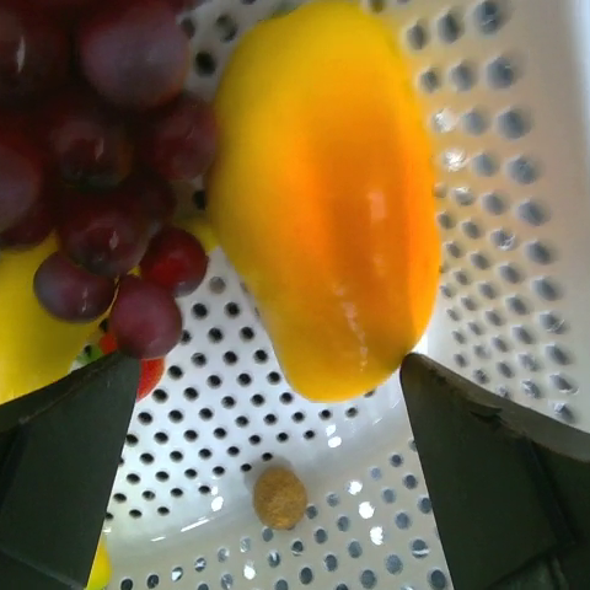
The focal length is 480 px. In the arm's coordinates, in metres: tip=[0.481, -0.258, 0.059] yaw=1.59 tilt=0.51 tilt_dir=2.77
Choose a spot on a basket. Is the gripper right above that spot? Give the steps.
Basket: at (569, 184)
Going straight down, the gripper lands at: (250, 313)
Offset right in the picture ≈ 0.055 m
Offset up in the picture ≈ 0.060 m
Picture right, in the arm's axes = (cos(yaw), sin(yaw)) = (cos(1.59), sin(1.59)) = (-0.019, 1.000)
Picture up, in the arm's axes = (-sin(yaw), cos(yaw)) = (-1.000, -0.019)
Move = offset right × picture right + offset up × picture up = 0.055 × (-0.019, 1.000) + 0.060 × (-1.000, -0.019) = (-0.061, 0.054) m
New position = tip + move = (0.481, -0.258) + (-0.061, 0.054) = (0.420, -0.204) m
Distance to move = √((-0.061)² + 0.054²) = 0.081 m
Lined up (within 0.02 m)? 0.081 ≥ 0.02, so no
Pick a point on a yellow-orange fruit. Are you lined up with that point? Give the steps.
Yellow-orange fruit: at (323, 209)
Going straight down, the gripper lands at: (250, 313)
Offset right in the picture ≈ 0.009 m
Offset up in the picture ≈ 0.051 m
Picture right, in the arm's axes = (cos(yaw), sin(yaw)) = (cos(1.59), sin(1.59)) = (-0.019, 1.000)
Picture up, in the arm's axes = (-sin(yaw), cos(yaw)) = (-1.000, -0.019)
Move = offset right × picture right + offset up × picture up = 0.009 × (-0.019, 1.000) + 0.051 × (-1.000, -0.019) = (-0.051, 0.008) m
New position = tip + move = (0.481, -0.258) + (-0.051, 0.008) = (0.430, -0.250) m
Distance to move = √((-0.051)² + 0.008²) = 0.052 m
Lined up (within 0.02 m)? 0.052 ≥ 0.02, so no
